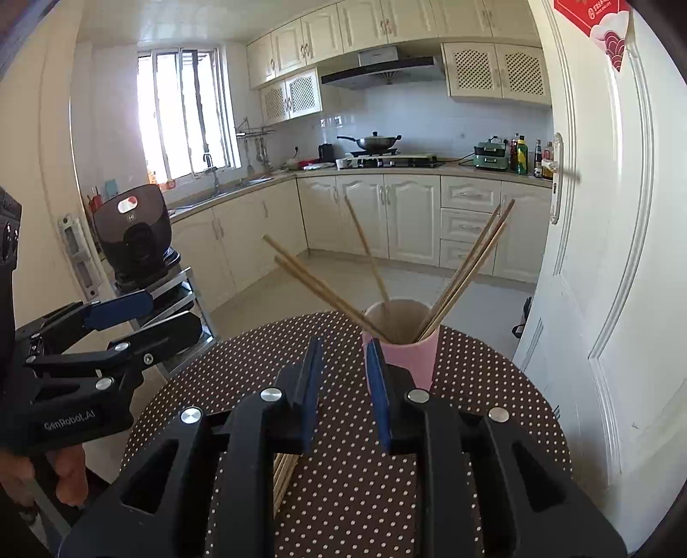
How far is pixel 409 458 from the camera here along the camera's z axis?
0.719 feet

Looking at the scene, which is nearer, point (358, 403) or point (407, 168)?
point (358, 403)

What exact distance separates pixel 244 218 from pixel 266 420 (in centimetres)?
185.2

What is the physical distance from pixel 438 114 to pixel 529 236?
1146 mm

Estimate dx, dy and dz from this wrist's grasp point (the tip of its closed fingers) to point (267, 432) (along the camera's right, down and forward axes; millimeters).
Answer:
(-21, 4, -69)

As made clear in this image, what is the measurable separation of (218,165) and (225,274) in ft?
3.751

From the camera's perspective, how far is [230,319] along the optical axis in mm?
1606

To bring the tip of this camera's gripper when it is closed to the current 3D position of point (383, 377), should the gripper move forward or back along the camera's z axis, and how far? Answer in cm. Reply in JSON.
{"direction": "back", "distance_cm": 4.0}

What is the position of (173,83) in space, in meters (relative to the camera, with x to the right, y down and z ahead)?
(-1.424, -1.661, 1.432)

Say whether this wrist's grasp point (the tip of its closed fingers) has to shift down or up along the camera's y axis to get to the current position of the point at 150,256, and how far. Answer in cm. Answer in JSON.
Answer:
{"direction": "up", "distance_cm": 11.4}

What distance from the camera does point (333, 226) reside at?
7.022ft

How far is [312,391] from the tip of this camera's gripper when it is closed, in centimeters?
4.8

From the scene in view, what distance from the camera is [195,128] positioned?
1.772 meters

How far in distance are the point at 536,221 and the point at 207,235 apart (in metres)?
2.046

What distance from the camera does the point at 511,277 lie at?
154.2 cm

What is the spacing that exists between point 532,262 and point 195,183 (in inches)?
102.46

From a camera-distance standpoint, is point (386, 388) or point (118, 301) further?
point (118, 301)

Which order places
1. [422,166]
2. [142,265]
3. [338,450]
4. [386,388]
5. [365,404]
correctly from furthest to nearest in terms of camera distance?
1. [422,166]
2. [142,265]
3. [365,404]
4. [338,450]
5. [386,388]

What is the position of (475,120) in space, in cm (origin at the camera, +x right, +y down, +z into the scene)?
(101.2, -120.8, 155.4)

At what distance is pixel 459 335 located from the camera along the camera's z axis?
0.372 metres

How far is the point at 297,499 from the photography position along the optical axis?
0.189 meters

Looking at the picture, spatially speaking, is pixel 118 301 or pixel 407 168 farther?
pixel 407 168

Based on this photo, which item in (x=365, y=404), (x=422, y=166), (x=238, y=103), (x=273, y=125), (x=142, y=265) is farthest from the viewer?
(x=273, y=125)

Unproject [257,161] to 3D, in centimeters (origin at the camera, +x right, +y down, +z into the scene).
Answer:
(-82.8, -116.8, 234.2)

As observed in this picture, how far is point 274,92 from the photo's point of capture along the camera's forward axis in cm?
203.6

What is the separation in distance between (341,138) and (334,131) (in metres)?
0.209

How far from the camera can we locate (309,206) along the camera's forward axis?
216.0cm
